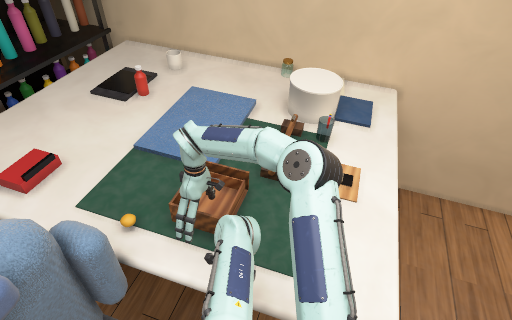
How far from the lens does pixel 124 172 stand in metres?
1.286

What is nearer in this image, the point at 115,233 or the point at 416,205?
the point at 115,233

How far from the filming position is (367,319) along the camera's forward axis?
0.900 metres

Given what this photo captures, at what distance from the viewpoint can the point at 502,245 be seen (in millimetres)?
2016

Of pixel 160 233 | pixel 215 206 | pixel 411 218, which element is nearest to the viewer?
pixel 160 233

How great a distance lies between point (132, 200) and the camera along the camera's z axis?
1179 millimetres

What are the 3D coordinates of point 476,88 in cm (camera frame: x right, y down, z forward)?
(122.0, -39.6, 176.6)

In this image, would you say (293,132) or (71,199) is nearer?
(71,199)

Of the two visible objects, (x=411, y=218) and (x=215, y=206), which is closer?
(x=215, y=206)

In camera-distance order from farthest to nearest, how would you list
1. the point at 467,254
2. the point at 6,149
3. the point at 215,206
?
the point at 467,254 → the point at 6,149 → the point at 215,206

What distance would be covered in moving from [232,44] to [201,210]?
4.280ft

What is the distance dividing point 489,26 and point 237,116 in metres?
1.317

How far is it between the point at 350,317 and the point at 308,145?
0.911 ft

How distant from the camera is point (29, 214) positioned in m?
1.123

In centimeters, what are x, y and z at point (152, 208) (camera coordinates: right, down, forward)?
(-37.4, 17.5, 115.5)

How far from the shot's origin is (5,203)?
1.155 meters

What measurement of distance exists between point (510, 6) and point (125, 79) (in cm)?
198.4

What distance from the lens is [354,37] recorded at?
70.88 inches

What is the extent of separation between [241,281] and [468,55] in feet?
5.866

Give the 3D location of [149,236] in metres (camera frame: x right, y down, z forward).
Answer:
(-0.359, 0.258, 1.075)

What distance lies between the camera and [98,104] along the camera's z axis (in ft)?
5.449

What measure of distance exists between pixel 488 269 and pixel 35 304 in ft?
7.309

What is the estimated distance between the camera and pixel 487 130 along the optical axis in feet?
6.205
